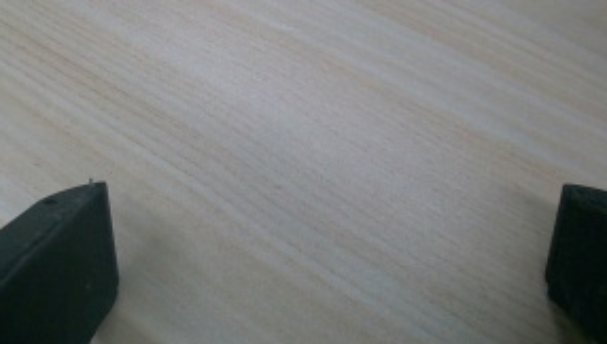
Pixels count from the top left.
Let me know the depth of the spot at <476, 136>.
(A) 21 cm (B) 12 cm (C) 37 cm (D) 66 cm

(B) 12 cm

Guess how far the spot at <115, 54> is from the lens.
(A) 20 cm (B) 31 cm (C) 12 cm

(C) 12 cm

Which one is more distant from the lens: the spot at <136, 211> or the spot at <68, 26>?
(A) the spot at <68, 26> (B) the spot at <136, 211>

(A) the spot at <68, 26>

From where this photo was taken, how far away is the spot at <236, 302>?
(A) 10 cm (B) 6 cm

(A) 10 cm

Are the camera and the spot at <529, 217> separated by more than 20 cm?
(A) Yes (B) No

(B) No

